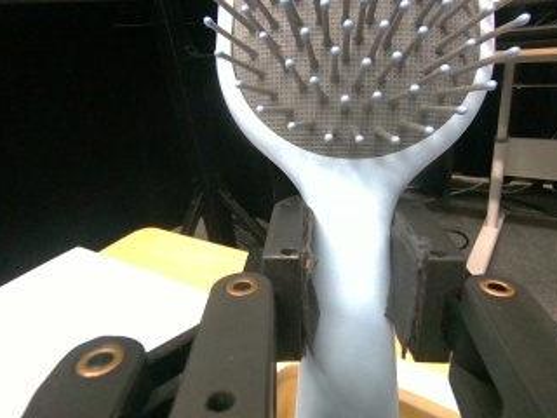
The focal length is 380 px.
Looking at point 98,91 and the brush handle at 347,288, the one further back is point 98,91.
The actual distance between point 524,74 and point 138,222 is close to 56.9 inches.
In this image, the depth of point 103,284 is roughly 16.2 inches.
